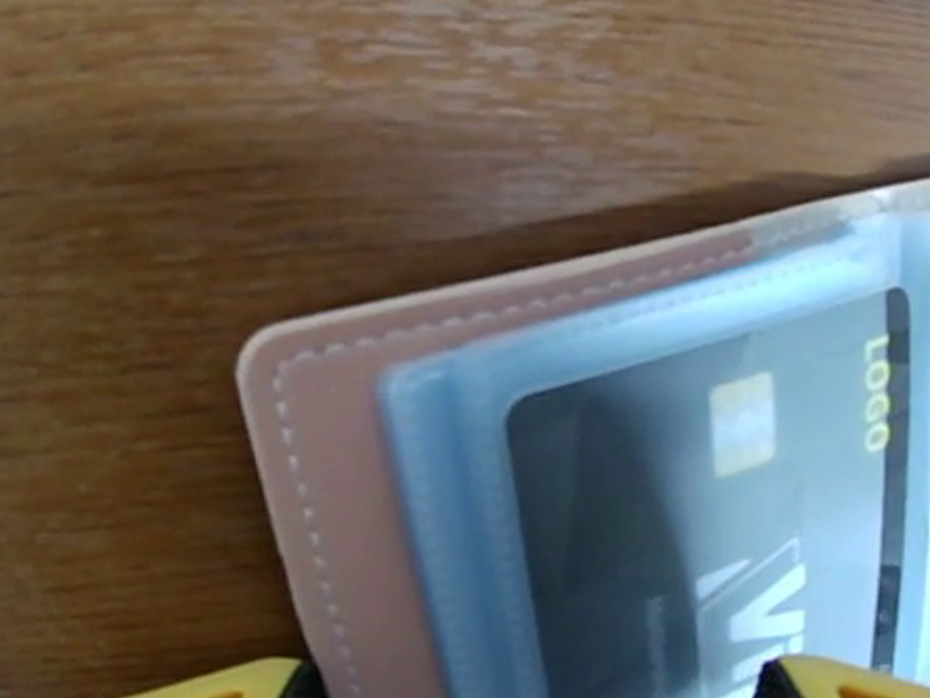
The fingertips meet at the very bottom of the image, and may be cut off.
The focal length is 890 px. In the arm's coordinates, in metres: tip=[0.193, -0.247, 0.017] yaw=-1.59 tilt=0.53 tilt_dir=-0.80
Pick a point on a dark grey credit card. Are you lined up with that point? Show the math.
Dark grey credit card: at (696, 514)
Going straight down, the gripper lands at: (547, 660)
Error right in the picture ≈ 0.020 m
Error up in the picture ≈ 0.016 m
Picture right, in the arm's axes = (cos(yaw), sin(yaw)) = (cos(-1.59), sin(-1.59)) = (-0.019, -1.000)
Picture up, in the arm's axes = (-sin(yaw), cos(yaw)) = (1.000, -0.019)
Move = error right × picture right + error up × picture up = 0.020 × (-0.019, -1.000) + 0.016 × (1.000, -0.019) = (0.016, -0.020) m
Goal = tip + move = (0.193, -0.247) + (0.016, -0.020) = (0.209, -0.267) m
Distance to move = √(0.016² + (-0.020)²) = 0.026 m
Lined up (within 0.02 m)? 0.026 ≥ 0.02, so no
